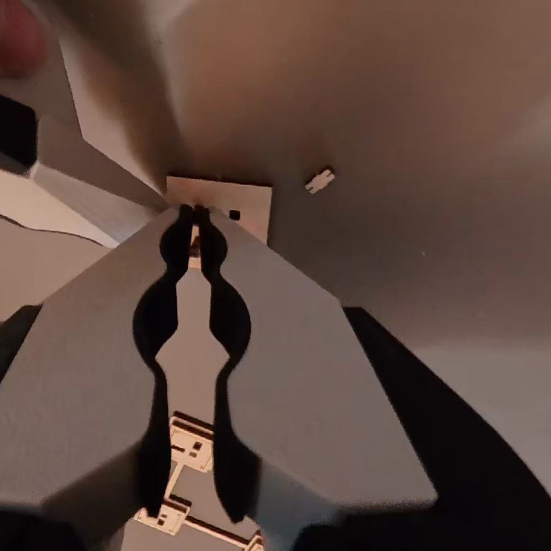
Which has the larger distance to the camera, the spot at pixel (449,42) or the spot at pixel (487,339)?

The spot at pixel (487,339).

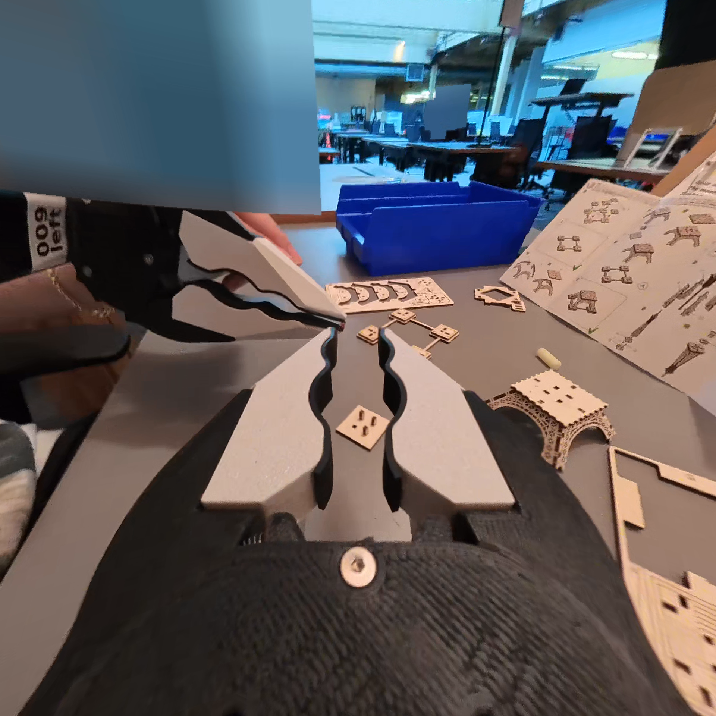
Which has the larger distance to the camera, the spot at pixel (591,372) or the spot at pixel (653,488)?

The spot at pixel (591,372).

